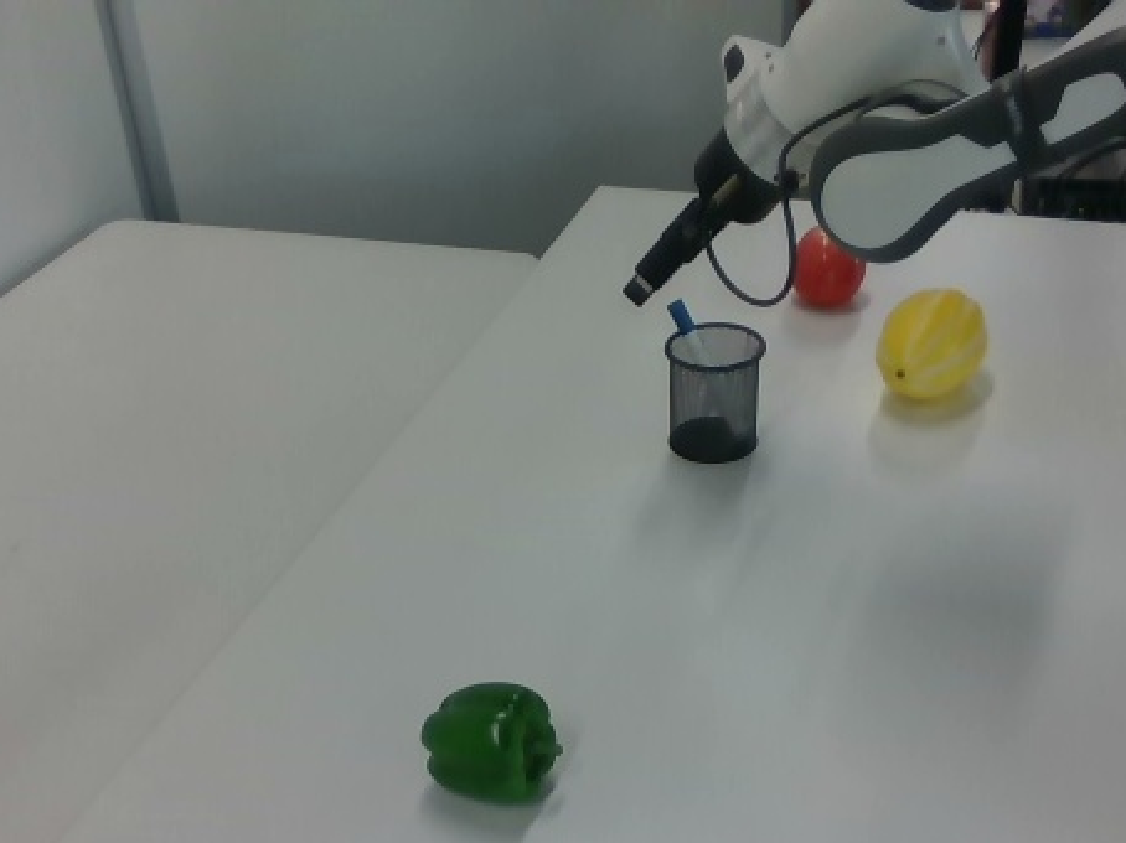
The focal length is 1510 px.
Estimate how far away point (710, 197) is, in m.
1.209
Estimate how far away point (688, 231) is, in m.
1.209
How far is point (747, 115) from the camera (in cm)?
114.9
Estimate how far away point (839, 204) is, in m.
1.044
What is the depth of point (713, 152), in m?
1.199
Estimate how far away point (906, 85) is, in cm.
108.7
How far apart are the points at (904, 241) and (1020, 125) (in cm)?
11.0
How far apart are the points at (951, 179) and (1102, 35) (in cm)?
12.3
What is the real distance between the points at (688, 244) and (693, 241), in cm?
0.4
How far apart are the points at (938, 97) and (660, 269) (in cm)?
27.1
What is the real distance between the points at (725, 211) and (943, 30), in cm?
22.3
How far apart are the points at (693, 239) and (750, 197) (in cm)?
5.5
